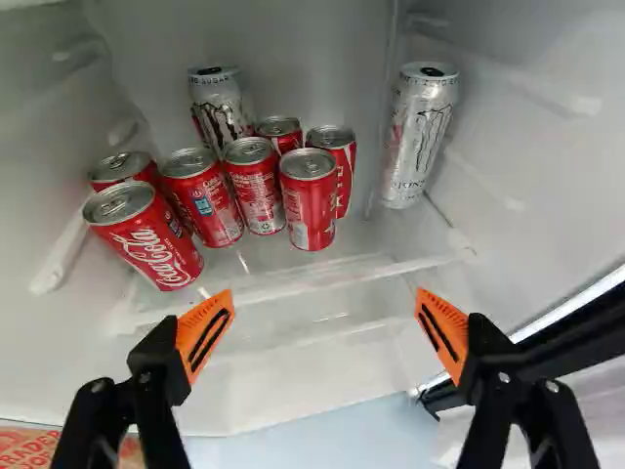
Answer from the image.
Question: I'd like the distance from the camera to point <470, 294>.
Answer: 0.293 metres

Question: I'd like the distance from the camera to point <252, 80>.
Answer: 0.333 metres

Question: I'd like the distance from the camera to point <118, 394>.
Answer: 0.101 metres

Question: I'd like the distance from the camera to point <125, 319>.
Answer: 0.229 metres

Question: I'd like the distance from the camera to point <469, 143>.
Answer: 0.246 metres

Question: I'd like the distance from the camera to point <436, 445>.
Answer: 0.435 metres

